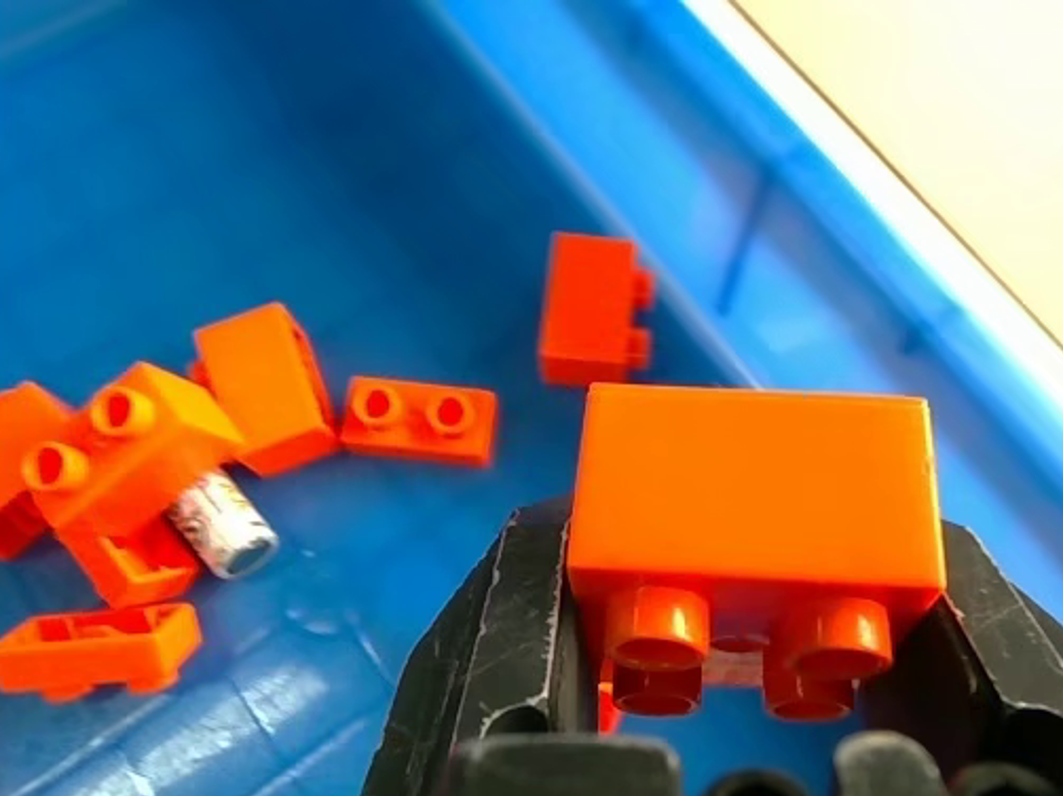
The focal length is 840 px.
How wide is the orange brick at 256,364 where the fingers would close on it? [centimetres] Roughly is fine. 2 cm
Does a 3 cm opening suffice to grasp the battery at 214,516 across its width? yes
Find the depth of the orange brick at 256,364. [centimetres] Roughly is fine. 17 cm
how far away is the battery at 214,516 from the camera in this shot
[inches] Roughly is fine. 6 in
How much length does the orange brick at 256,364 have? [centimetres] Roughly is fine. 3 cm
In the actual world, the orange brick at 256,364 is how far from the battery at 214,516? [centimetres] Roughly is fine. 3 cm
